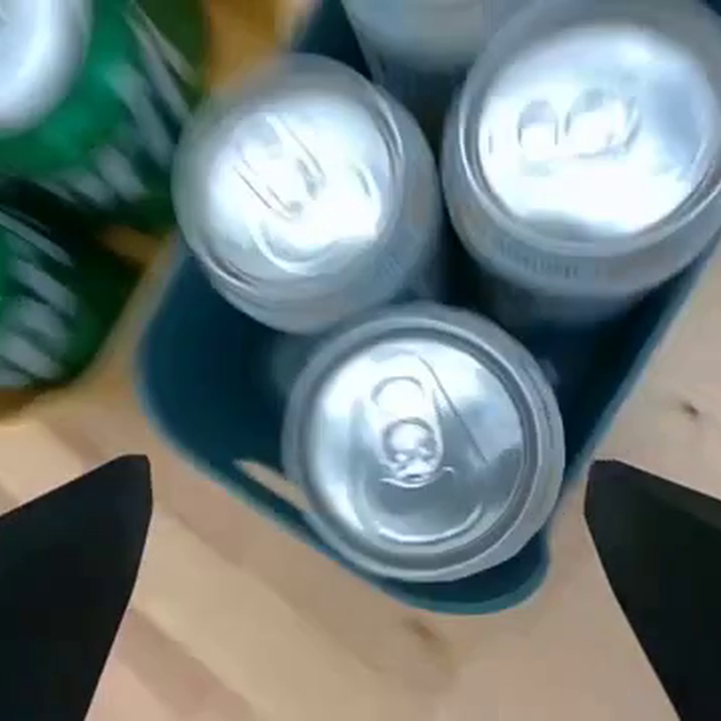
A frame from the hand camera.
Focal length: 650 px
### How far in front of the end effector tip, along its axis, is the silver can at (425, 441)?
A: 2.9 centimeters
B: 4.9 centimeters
A

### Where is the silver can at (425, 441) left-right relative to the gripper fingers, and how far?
right by 1.5 centimeters

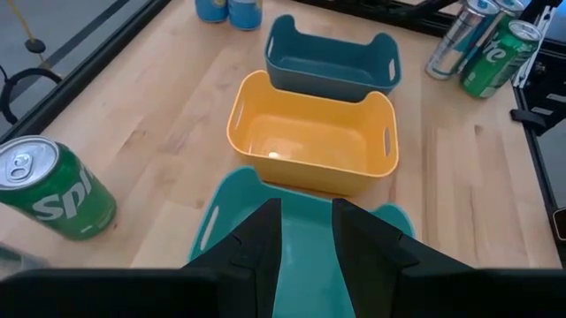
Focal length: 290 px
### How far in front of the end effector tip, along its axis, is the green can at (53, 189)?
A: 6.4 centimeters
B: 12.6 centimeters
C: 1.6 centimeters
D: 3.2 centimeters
B

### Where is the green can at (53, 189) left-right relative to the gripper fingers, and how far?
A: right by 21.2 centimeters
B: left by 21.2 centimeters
B

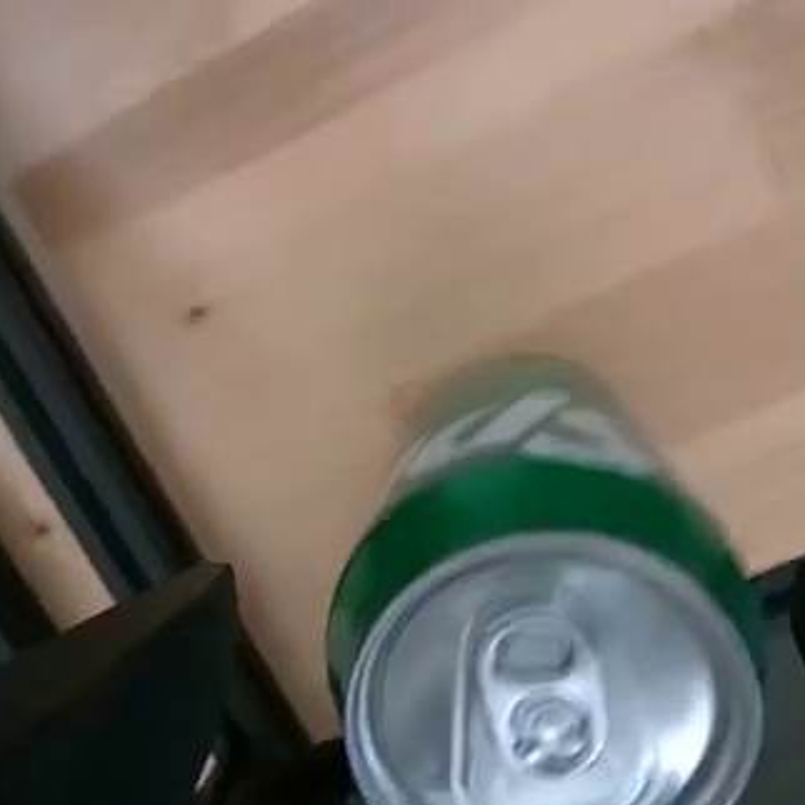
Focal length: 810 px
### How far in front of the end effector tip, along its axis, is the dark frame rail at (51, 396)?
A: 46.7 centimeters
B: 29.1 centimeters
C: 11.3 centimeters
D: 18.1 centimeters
C

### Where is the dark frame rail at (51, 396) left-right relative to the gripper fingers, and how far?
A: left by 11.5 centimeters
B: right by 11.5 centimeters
A

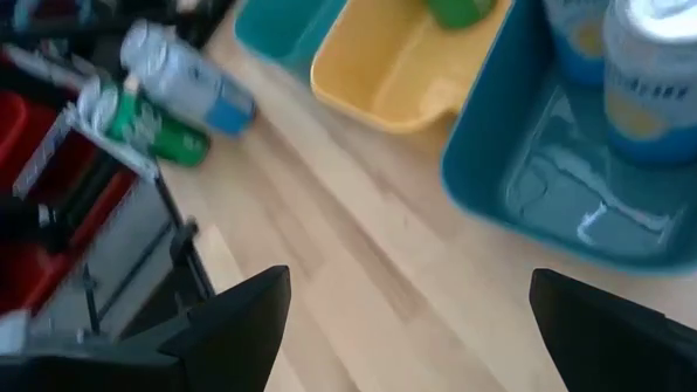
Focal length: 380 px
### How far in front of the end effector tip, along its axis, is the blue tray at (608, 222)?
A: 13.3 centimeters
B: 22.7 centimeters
A

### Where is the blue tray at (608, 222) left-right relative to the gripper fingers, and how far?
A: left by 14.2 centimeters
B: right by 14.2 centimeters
B

